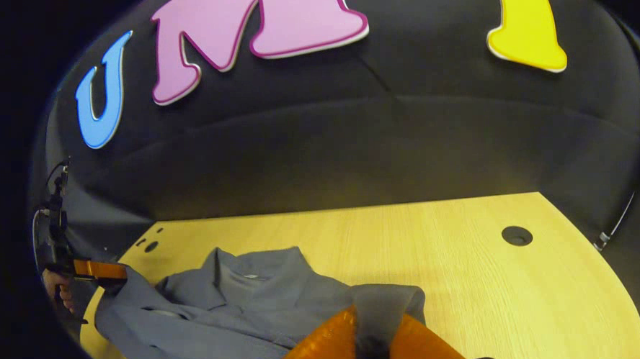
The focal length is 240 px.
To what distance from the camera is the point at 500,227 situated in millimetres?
287

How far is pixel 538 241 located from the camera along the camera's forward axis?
228 mm

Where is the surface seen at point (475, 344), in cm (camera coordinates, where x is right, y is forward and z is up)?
(14.7, 13.4, -18.8)

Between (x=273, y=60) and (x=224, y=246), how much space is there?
38.7 centimetres

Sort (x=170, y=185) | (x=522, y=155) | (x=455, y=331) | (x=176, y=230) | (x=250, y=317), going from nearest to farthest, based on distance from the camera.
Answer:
(x=455, y=331) → (x=250, y=317) → (x=522, y=155) → (x=170, y=185) → (x=176, y=230)

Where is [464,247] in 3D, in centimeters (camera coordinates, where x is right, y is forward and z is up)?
(20.9, 27.7, -11.0)

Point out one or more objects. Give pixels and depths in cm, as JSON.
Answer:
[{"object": "garment", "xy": [217, 316], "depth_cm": 24.1}, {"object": "table", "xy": [483, 288], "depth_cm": 20.0}]

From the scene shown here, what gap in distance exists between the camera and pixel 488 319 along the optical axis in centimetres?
15.7

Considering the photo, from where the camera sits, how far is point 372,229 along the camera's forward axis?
1.224 feet

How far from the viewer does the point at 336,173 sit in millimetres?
389

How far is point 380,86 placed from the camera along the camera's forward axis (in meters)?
0.283

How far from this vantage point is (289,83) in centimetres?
29.8

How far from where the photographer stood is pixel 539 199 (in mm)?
312

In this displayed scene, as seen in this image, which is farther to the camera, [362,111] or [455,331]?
[362,111]

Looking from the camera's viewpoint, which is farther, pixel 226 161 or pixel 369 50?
pixel 226 161

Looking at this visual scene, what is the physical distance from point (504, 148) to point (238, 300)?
1.661 feet

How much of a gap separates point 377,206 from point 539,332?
36.6cm

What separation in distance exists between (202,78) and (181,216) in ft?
1.359
